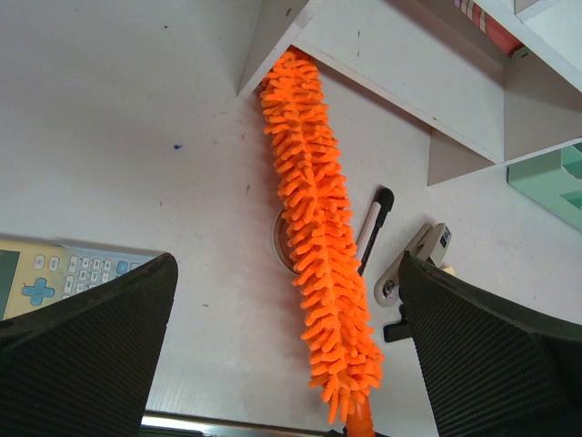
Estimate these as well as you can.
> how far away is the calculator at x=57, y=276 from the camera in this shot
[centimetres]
29.2 cm.
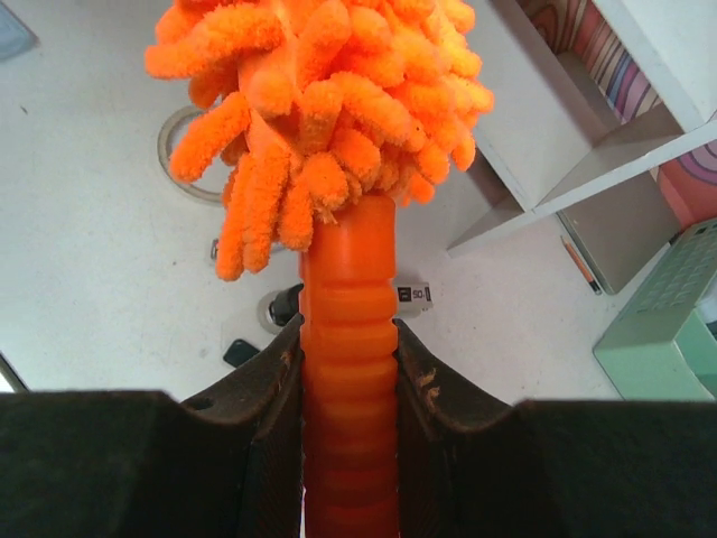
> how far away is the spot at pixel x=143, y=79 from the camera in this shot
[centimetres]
37.6 cm.
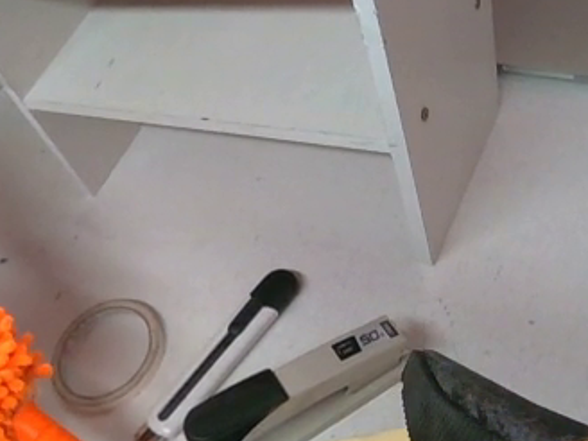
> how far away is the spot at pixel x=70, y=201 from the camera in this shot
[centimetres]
65.4 cm.
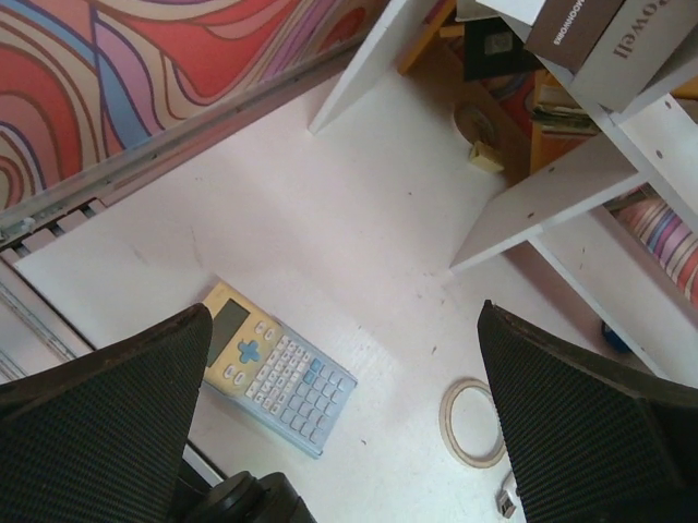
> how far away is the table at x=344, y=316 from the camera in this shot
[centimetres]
44.4 cm.
